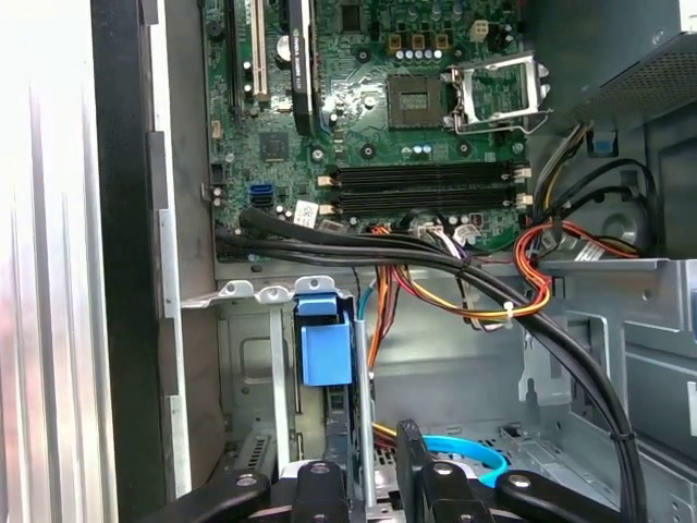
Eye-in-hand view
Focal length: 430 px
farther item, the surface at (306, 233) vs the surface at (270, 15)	the surface at (270, 15)
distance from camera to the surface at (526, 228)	33 cm
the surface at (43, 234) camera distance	17 cm
